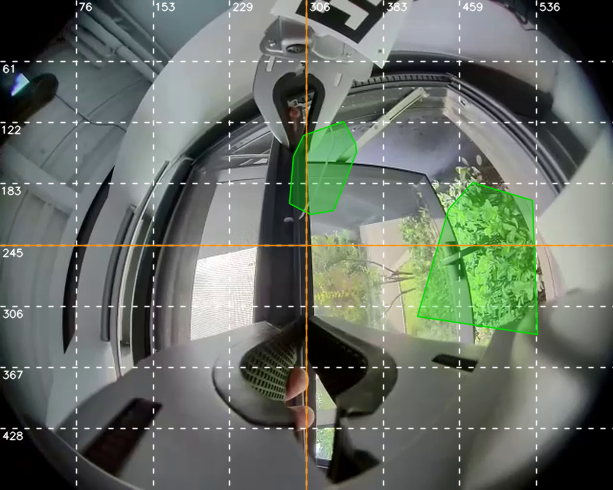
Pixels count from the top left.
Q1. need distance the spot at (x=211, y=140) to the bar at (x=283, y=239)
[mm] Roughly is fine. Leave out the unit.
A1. 442

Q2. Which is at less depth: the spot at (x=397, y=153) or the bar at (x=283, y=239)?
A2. bar at (x=283, y=239)

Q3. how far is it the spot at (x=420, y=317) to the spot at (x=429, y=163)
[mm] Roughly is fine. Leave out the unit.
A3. 614

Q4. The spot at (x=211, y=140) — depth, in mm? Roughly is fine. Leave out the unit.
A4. 324

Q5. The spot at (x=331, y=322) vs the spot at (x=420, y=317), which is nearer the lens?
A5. spot at (x=331, y=322)

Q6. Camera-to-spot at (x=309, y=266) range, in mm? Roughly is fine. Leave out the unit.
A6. 121

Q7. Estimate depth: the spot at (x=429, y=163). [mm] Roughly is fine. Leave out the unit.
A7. 459

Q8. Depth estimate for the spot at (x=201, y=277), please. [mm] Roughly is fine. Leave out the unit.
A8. 310

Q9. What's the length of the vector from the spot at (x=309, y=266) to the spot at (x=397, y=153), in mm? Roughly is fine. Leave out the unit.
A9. 601

